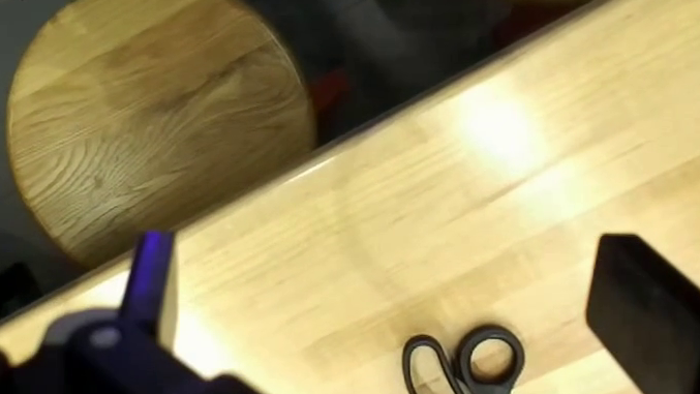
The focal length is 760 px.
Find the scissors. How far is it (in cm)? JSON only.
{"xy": [482, 393], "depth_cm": 44.8}
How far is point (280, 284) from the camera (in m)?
0.463
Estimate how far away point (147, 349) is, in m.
0.112
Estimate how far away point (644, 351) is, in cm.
14.0
